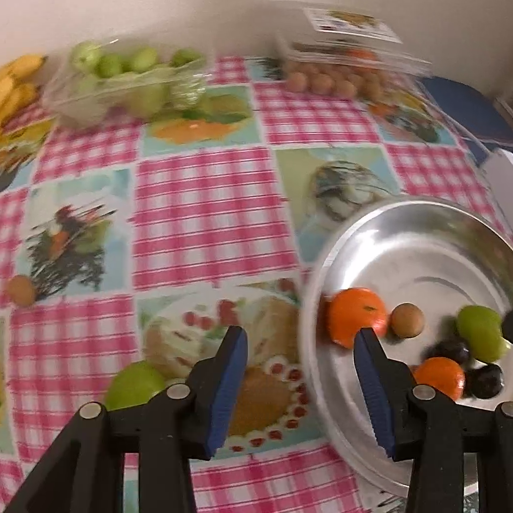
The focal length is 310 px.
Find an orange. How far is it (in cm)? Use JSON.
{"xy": [356, 308], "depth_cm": 18.1}
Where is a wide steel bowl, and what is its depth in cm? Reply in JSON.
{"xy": [425, 252], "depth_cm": 24.6}
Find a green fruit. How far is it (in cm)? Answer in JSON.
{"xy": [478, 324], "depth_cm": 19.5}
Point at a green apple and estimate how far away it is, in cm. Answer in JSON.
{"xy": [87, 55], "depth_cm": 22.5}
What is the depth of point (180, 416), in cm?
6.8
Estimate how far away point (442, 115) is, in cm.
36.6
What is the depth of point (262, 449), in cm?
16.2
